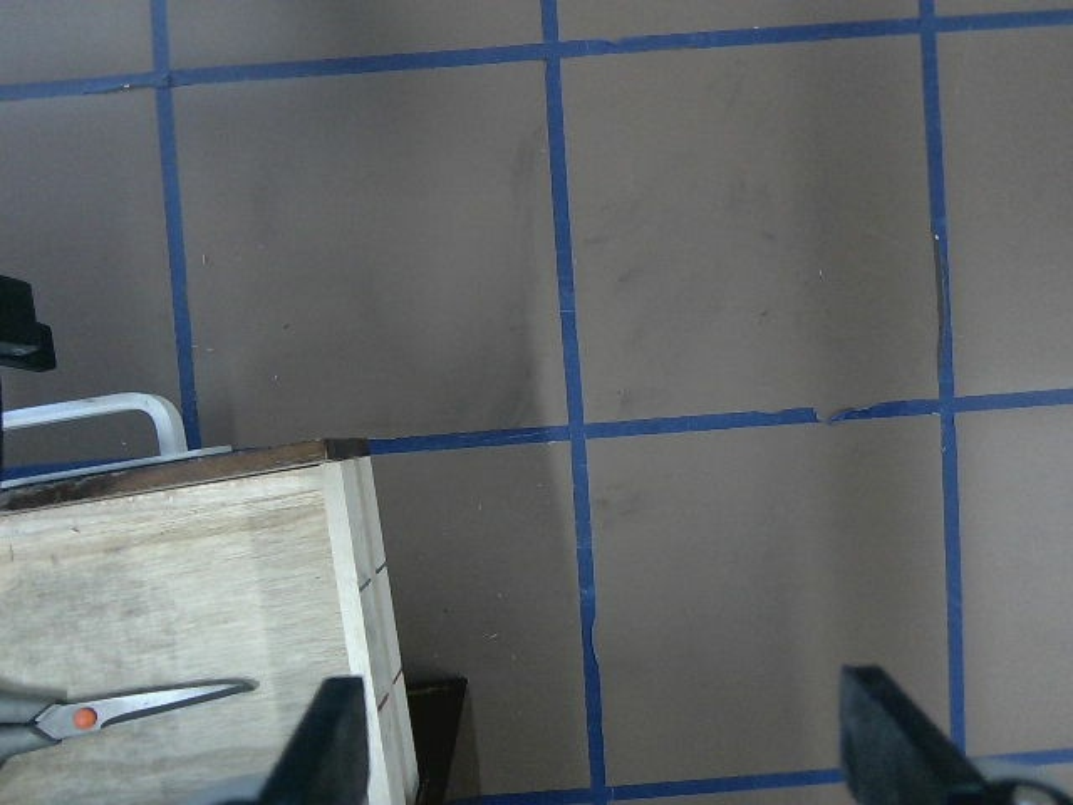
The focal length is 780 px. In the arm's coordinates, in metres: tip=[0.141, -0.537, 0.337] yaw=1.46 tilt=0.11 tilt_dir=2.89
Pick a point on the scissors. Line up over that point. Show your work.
Scissors: at (36, 721)
Spot straight below the gripper: (556, 500)
Error right in the picture ≈ -0.256 m
Error up in the picture ≈ -0.089 m
Picture right, in the arm's axes = (cos(yaw), sin(yaw)) = (cos(1.46), sin(1.46)) = (0.111, 0.994)
Picture up, in the arm's axes = (-sin(yaw), cos(yaw)) = (-0.994, 0.111)
Move = error right × picture right + error up × picture up = -0.256 × (0.111, 0.994) + (-0.089) × (-0.994, 0.111) = (0.060, -0.264) m
Target = tip + move = (0.141, -0.537) + (0.060, -0.264) = (0.201, -0.801) m
Length of the move = √(0.060² + (-0.264)²) = 0.271 m
Lined up to begin with (within 0.02 m)? 0.271 ≥ 0.02, so no
